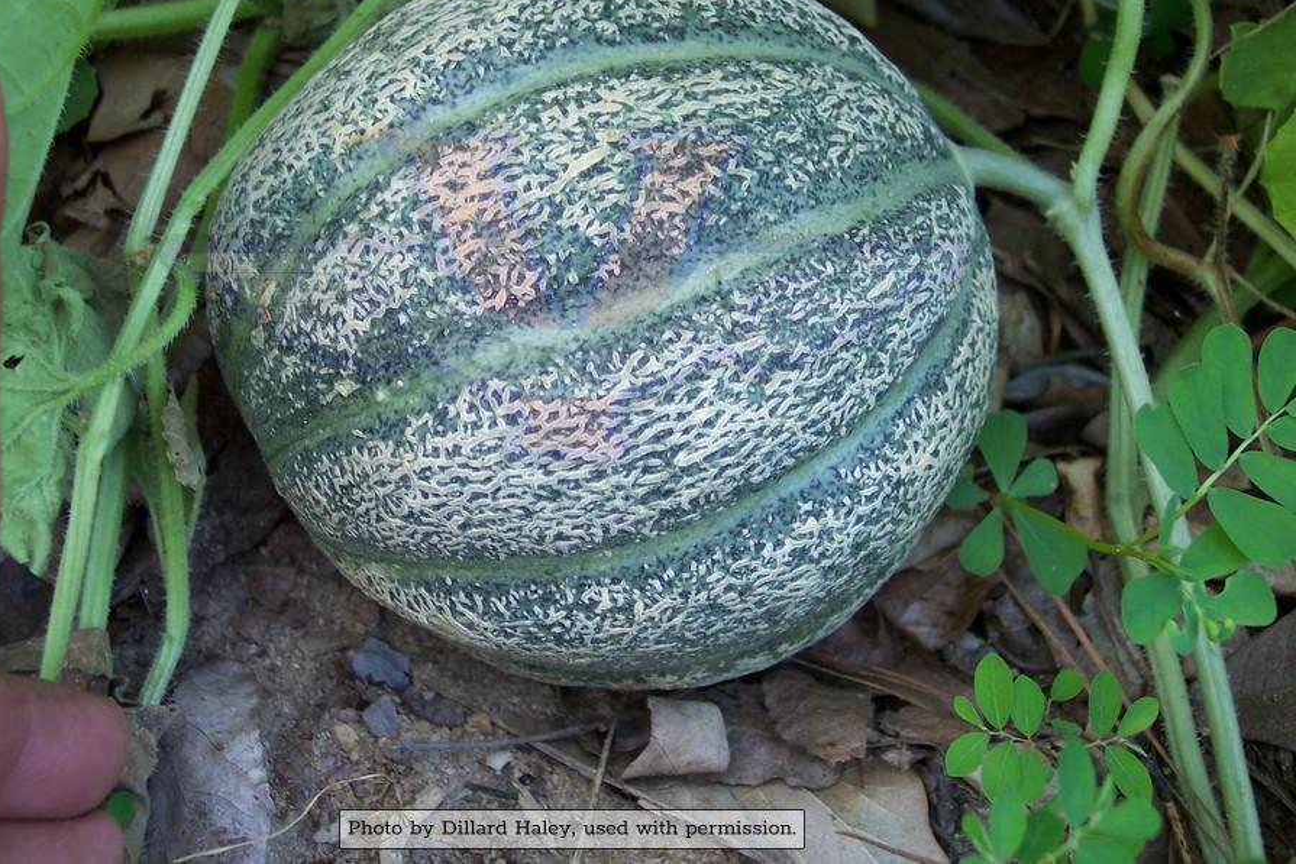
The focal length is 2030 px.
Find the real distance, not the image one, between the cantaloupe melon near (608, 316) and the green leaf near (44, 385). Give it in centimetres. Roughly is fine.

roughly 12 centimeters

